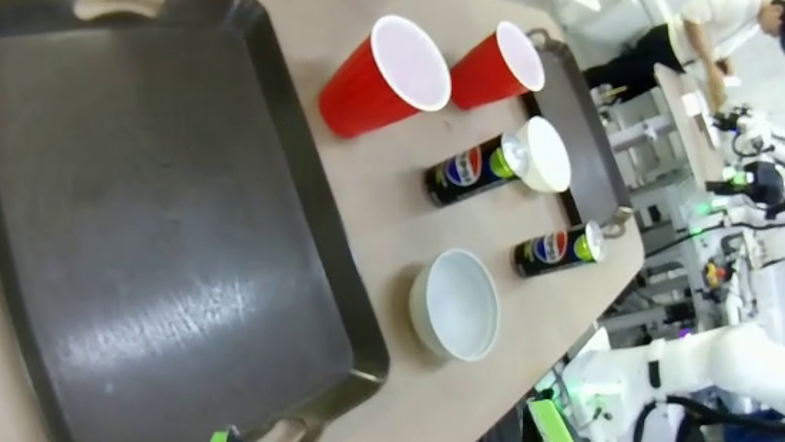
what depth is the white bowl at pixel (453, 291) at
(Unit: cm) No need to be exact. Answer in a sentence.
The distance between the lens and the white bowl at pixel (453, 291) is 55 centimeters.

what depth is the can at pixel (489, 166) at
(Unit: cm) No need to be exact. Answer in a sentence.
The distance between the lens and the can at pixel (489, 166) is 53 centimeters.

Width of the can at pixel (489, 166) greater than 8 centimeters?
No.

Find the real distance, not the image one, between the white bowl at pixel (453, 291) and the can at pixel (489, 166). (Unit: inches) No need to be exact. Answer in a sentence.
The distance from the white bowl at pixel (453, 291) to the can at pixel (489, 166) is 5 inches.

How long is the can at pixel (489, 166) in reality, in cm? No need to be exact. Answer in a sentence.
The object referred to as the can at pixel (489, 166) is roughly 12 centimeters long.

